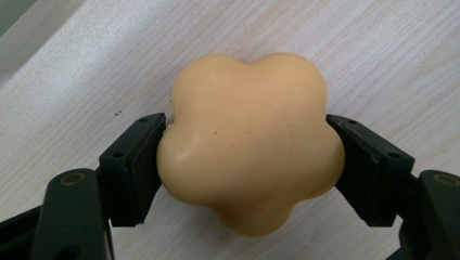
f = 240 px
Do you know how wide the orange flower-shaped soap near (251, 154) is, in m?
0.058 meters wide.
